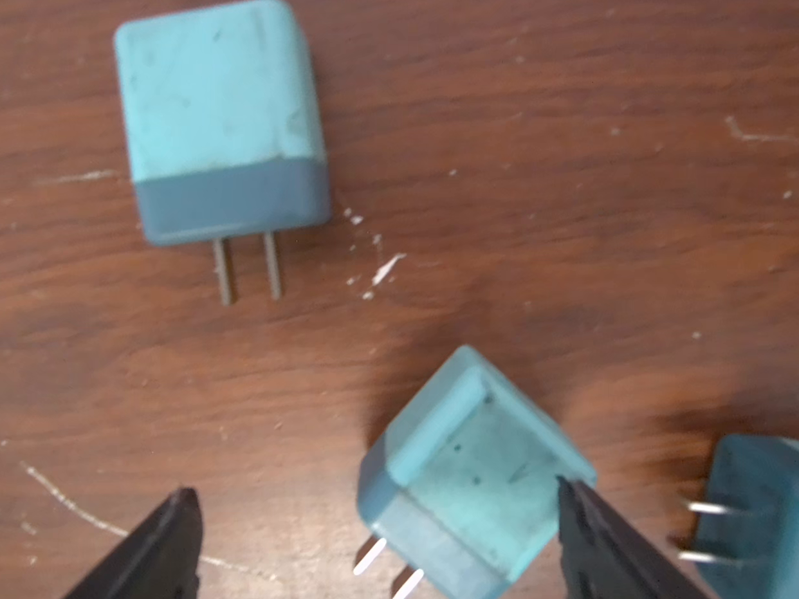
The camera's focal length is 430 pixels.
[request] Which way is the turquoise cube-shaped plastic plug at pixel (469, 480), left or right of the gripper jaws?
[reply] right
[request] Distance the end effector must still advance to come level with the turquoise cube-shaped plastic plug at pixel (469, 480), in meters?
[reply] 0.008
